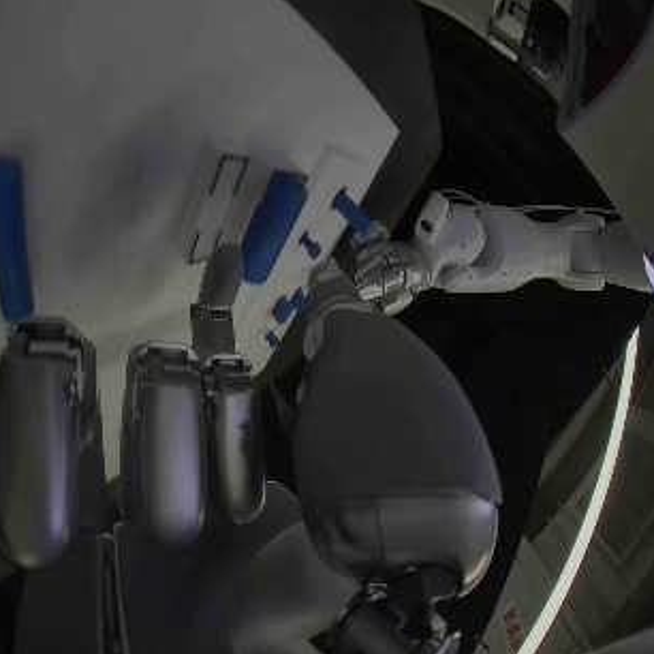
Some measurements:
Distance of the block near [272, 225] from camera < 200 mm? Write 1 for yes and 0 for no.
1
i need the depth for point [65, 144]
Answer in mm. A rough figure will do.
Maybe 60 mm.
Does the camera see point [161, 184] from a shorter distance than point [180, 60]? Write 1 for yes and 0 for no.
0
